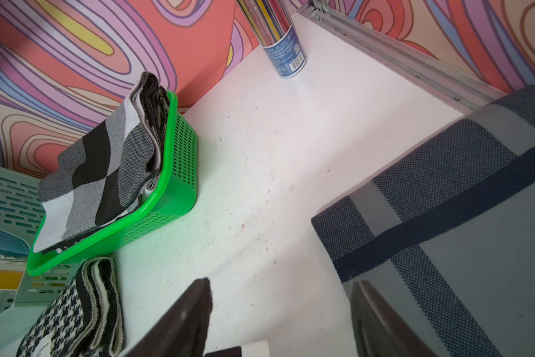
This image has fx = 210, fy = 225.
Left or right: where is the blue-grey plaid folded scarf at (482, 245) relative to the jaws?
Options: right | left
right

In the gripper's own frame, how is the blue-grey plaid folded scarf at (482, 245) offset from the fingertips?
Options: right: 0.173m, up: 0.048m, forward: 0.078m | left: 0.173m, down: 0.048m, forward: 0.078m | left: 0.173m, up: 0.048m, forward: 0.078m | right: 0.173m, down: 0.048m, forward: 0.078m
right: 0.173m, down: 0.048m, forward: 0.078m

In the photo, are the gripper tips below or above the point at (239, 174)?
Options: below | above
below

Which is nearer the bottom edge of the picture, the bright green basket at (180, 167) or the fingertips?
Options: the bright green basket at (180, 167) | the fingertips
the fingertips

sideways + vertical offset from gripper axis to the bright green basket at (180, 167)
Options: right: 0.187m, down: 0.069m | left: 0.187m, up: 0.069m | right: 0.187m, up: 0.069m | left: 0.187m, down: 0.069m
left: 0.187m, down: 0.069m

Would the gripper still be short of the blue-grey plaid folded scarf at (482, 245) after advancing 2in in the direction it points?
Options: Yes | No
Yes

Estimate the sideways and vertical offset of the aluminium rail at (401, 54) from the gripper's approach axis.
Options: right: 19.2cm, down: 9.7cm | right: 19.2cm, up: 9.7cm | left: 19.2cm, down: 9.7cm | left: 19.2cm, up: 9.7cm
right: 19.2cm, up: 9.7cm

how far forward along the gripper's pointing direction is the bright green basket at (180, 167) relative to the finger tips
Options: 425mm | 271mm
271mm

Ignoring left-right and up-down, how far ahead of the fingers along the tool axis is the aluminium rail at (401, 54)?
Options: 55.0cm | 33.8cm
33.8cm

